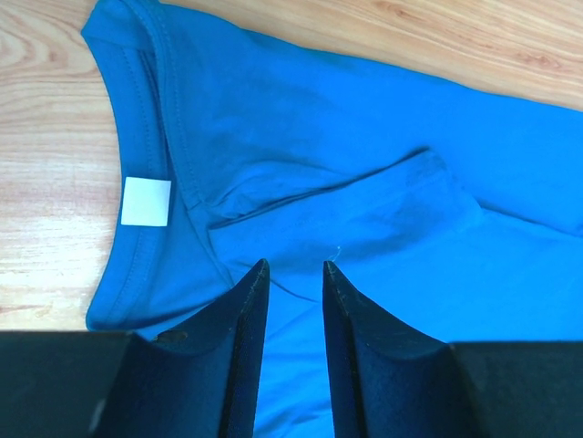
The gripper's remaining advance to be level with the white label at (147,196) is 5.2 centimetres.
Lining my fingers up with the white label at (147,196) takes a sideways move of 8.0 centimetres left.
